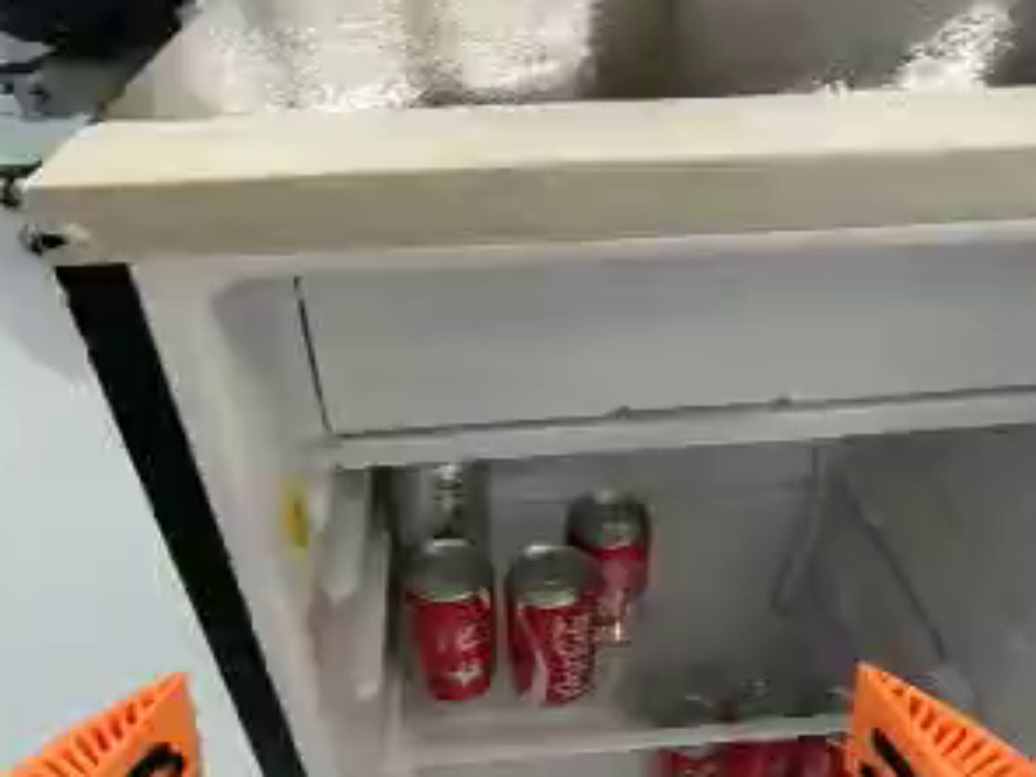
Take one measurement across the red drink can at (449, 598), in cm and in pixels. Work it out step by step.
Physical span ≈ 11.0 cm
Edges: (444, 539), (458, 699)
Span in pixels = √((458 - 444)² + (699 - 539)²) = 161 px
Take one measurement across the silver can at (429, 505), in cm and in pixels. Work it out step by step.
Physical span ≈ 6.1 cm
Edges: (393, 505), (484, 505)
Span in pixels = 484 - 393 = 91 px
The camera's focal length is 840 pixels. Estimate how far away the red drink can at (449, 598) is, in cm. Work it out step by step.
Distance = focal length · physical span / span in pixels = 840 · 11.0 / 161 = 57.4 cm
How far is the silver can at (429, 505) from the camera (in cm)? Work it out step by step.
Distance = focal length · physical span / span in pixels = 840 · 6.1 / 91 = 56.3 cm
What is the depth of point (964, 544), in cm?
55.3
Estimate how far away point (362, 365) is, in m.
0.346
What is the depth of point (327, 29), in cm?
32.4
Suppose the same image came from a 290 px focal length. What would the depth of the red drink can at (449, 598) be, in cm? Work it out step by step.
Distance = focal length · physical span / span in pixels = 290 · 11.0 / 161 = 19.8 cm
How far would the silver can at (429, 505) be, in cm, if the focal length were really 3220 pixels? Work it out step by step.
Distance = focal length · physical span / span in pixels = 3220 · 6.1 / 91 = 215.8 cm
